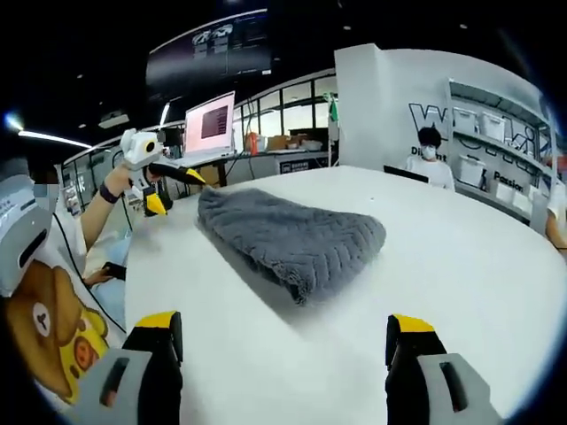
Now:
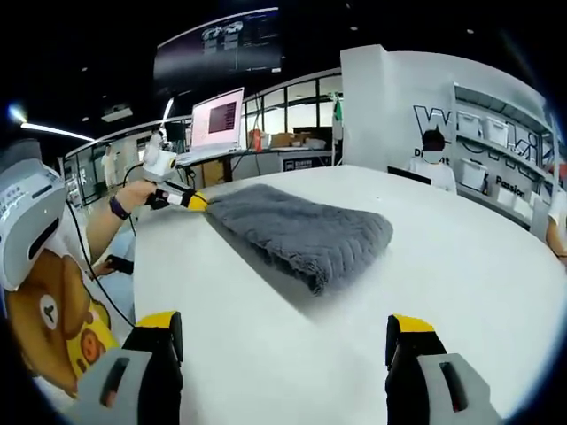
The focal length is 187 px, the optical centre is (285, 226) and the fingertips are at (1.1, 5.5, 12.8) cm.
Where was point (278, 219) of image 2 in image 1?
[267, 224]
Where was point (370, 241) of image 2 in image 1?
[360, 246]
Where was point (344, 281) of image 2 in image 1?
[328, 291]
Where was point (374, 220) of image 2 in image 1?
[366, 223]
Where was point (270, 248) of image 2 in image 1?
[255, 255]
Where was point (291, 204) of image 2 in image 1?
[282, 208]
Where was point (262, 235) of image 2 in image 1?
[248, 242]
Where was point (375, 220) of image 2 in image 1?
[366, 224]
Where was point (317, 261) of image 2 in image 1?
[300, 270]
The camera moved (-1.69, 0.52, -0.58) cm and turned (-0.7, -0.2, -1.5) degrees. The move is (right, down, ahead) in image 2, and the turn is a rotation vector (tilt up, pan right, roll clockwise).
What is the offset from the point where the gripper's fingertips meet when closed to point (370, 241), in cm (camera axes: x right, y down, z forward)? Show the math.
Match in image 1: (360, 246)
Lens distortion: too large to triangulate
Depth by eye: about 21.4 cm
Right of the camera: about 10.5 cm
Down from the camera: about 1.8 cm
Offset = (right, down, depth) - fingertips = (10.5, 1.8, 21.4) - (1.1, 5.5, 12.8) = (9.4, -3.7, 8.6) cm
Between the fingers? no
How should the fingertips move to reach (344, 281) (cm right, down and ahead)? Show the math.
Match in image 1: (328, 291)
Lens distortion: too large to triangulate
Depth by eye: about 17.5 cm
Right of the camera: about 5.9 cm
Down from the camera: about 5.4 cm
Offset = (right, down, depth) - fingertips = (5.9, 5.4, 17.5) - (1.1, 5.5, 12.8) = (4.8, -0.1, 4.7) cm
Between the fingers? no
